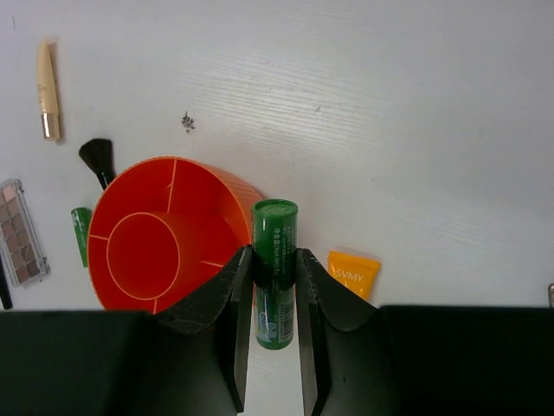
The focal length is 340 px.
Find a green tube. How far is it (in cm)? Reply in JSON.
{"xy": [274, 227], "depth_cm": 12.9}
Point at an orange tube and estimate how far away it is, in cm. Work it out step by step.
Position in the image: (351, 273)
Opposite edges: (327, 266), (374, 281)
Size in the image = √((374 − 327)² + (281 − 266)²) = 49 px
True size ≈ 4.2 cm
Depth = focal length × true size ÷ size in the image = 340 × 4.2 ÷ 49 = 29.1 cm
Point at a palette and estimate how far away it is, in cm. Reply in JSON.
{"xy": [19, 232], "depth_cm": 42.3}
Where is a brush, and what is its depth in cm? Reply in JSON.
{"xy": [97, 159], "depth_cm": 38.0}
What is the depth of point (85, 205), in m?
0.399
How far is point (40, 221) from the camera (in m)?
0.419
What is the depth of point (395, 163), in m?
0.303
